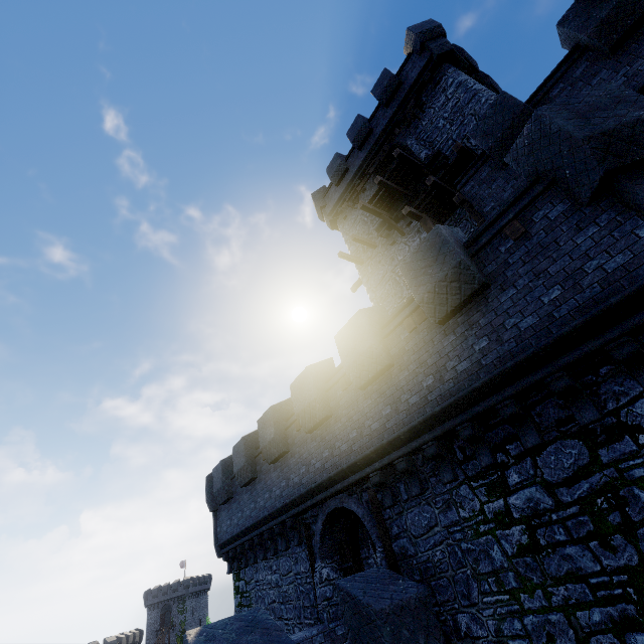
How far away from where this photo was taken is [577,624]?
4961 millimetres

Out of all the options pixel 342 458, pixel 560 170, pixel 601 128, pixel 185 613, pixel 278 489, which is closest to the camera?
pixel 601 128

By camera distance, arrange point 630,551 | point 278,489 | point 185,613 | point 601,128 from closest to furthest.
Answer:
point 630,551, point 601,128, point 278,489, point 185,613

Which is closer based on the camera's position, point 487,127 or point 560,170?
point 560,170

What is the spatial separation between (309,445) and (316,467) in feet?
2.53

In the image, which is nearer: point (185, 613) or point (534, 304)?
point (534, 304)

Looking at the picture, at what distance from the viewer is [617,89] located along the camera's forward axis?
5.43 m

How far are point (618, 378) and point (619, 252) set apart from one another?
196cm

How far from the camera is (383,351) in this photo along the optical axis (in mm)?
8352

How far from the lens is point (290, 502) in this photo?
36.9 feet

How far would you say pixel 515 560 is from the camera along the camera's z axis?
577 cm

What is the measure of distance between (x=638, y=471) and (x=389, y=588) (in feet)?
16.0

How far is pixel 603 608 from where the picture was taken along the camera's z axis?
15.6 feet

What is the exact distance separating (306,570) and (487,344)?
970cm

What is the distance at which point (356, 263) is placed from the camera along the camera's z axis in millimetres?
18062

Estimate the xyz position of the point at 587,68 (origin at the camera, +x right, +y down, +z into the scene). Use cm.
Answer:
(675, -644, 820)

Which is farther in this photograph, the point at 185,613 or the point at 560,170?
the point at 185,613

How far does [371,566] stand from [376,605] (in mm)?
5885

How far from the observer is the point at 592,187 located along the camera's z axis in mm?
5086

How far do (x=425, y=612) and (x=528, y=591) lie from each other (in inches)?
75.7

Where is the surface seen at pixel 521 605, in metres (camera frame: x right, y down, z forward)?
(3.47, 4.92, 5.59)

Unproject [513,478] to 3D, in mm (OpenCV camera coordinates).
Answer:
(3581, 2923, 6016)

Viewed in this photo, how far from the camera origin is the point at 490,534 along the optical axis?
6191 mm
